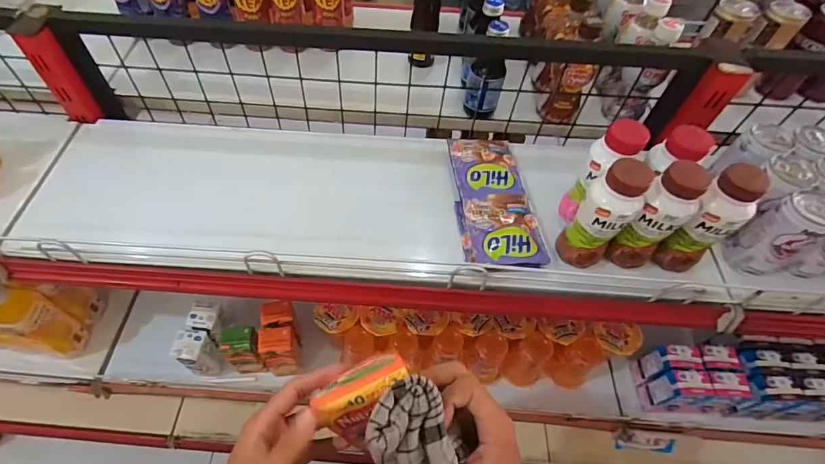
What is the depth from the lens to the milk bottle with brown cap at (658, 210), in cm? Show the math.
Edge pixels: (695, 162), (623, 268)
True span parallel to the image plane ≈ 13.8 cm
Span in pixels = √((695 − 623)² + (268 − 162)²) = 128 px
Focal length ≈ 430 px
Depth = focal length × true span / span in pixels = 430 × 13.8 / 128 = 46.4 cm
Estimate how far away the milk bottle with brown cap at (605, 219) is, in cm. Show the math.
Edge pixels: (644, 162), (563, 261)
True span parallel to the image plane ≈ 13.7 cm
Span in pixels = √((644 − 563)² + (261 − 162)²) = 128 px
Depth = focal length × true span / span in pixels = 430 × 13.7 / 128 = 46.0 cm
